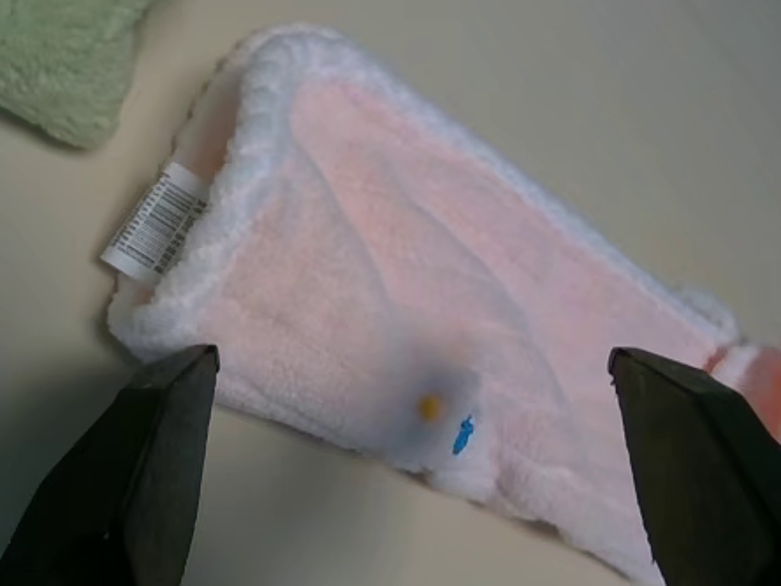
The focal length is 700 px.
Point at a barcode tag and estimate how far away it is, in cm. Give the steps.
Position in the image: (146, 245)
Edges: (126, 273), (197, 176)
Apparent size = √((197 - 126)² + (273 - 176)²) = 120 px
Actual size ≈ 2.5 cm
Depth = focal length × actual size / apparent size = 700 × 2.5 / 120 = 14.6 cm
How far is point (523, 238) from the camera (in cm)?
20.2
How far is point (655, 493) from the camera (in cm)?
10.3
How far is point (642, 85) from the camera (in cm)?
37.2
